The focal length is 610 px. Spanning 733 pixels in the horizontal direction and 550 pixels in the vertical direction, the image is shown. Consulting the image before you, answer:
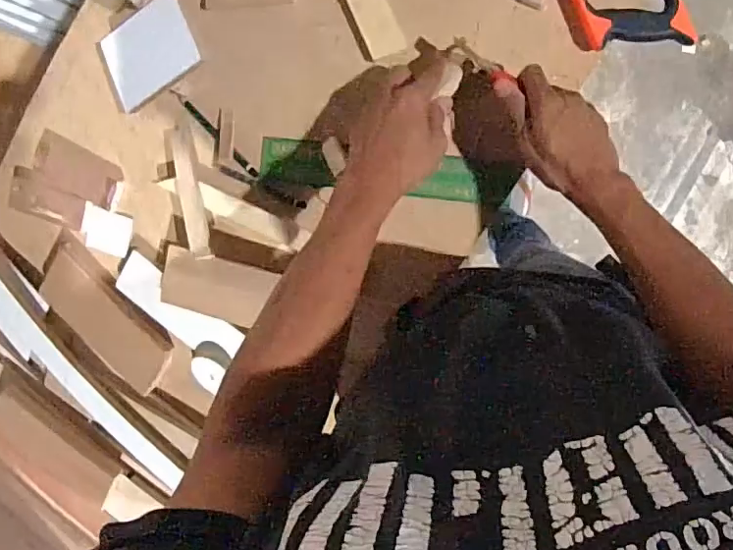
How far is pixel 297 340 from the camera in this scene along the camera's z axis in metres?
0.42

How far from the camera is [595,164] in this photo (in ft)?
1.55

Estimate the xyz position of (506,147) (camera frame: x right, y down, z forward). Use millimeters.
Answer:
(126, -115, 530)

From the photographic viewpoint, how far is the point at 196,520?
0.954ft

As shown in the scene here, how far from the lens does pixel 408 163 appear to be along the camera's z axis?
0.50 metres

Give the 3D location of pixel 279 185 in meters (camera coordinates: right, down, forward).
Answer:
(-0.091, -0.091, 0.620)

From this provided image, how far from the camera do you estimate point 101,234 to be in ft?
2.14

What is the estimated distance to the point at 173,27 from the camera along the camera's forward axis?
55.6 centimetres

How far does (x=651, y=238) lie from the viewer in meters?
0.43

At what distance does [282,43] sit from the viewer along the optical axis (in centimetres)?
58.8

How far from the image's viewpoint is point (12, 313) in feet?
2.20

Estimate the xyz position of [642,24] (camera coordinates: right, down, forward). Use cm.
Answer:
(28.0, -25.5, 53.3)

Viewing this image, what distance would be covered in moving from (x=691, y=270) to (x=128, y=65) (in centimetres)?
56.9
